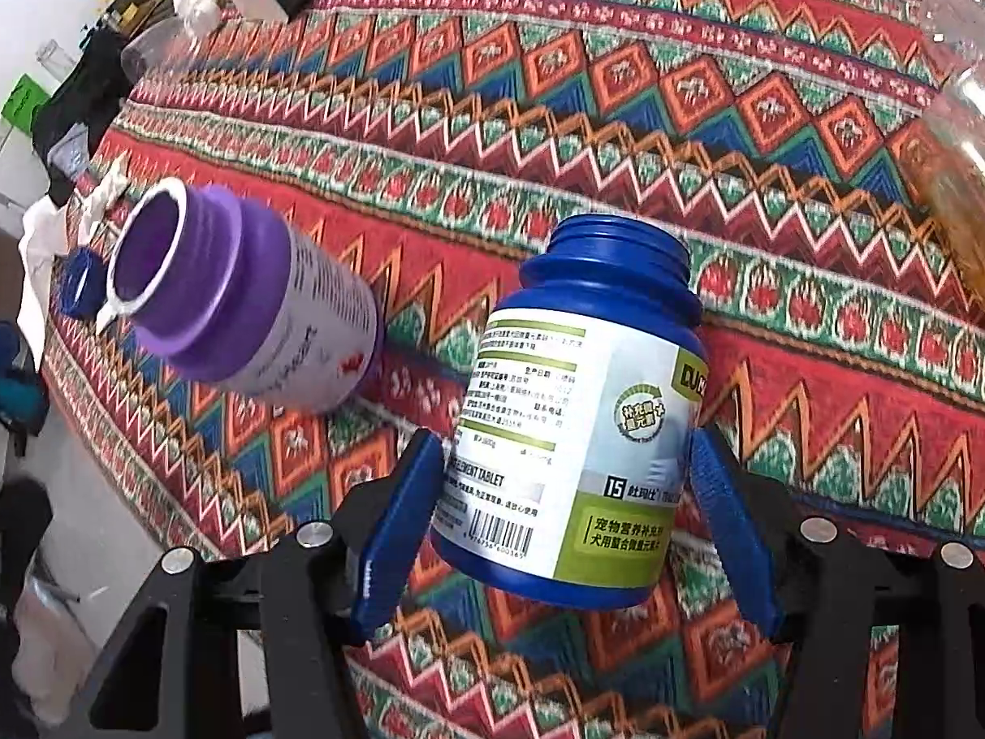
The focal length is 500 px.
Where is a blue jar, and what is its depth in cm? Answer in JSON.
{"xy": [563, 477], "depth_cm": 10.1}
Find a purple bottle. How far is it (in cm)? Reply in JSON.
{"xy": [226, 293], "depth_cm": 11.0}
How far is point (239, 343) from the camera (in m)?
0.119
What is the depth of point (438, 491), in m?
0.107
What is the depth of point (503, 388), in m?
0.112
